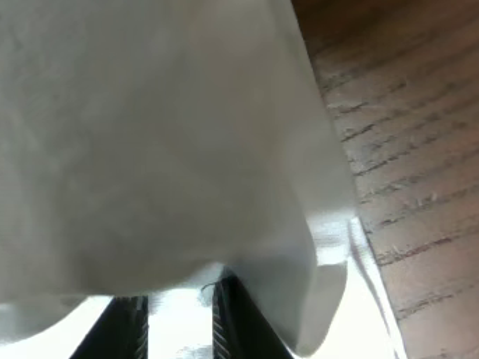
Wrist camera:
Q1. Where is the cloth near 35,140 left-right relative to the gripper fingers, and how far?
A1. left: 2.5 centimeters

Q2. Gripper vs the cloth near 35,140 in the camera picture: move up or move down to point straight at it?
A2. up

